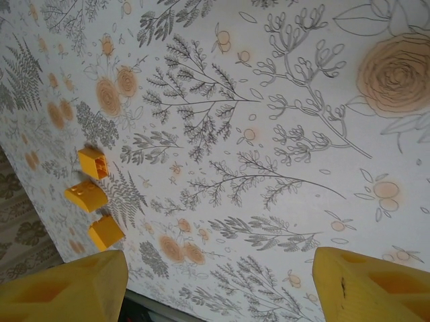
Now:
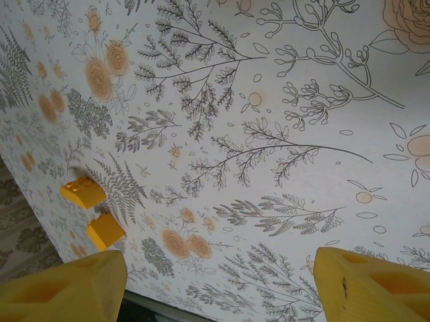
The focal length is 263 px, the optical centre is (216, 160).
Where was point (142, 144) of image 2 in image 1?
[145, 159]
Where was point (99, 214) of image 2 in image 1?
[100, 216]
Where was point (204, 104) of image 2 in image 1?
[205, 132]
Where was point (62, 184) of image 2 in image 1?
[66, 185]
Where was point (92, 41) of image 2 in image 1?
[104, 63]
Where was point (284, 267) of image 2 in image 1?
[269, 278]
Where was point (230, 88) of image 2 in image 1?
[228, 122]
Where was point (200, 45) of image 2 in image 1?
[204, 82]
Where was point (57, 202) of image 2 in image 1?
[59, 201]
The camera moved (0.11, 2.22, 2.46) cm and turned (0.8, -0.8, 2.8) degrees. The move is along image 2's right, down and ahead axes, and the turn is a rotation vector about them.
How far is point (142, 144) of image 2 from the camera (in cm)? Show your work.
Match in image 1: (145, 159)
Lens distortion: small
Corrected for the turn = (145, 159) rotated by (-0.8, 0.8, -2.8) degrees = (149, 166)
Parallax in y = 166 − 144 = 22 px
Pixels from centre = 166 − 160 = 6 px
Depth = (focal length × move down − pixels from centre × move ahead) / parallax = (263 × 2.22 − 6 × 2.46) / 22 = (583.86 − 14.76) / 22 = 569.1 / 22 = 25.9 cm
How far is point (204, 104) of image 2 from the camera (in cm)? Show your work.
Match in image 1: (205, 132)
Lens distortion: small
Corrected for the turn = (205, 132) rotated by (-0.8, 0.8, -2.8) degrees = (207, 136)
Parallax in y = 136 − 104 = 32 px
Pixels from centre = 136 − 160 = -24 px
Depth = (focal length × move down − pixels from centre × move ahead) / parallax = (263 × 2.22 − (-24) × 2.46) / 32 = (583.86 − (-59.04)) / 32 = 642.9 / 32 = 20.1 cm
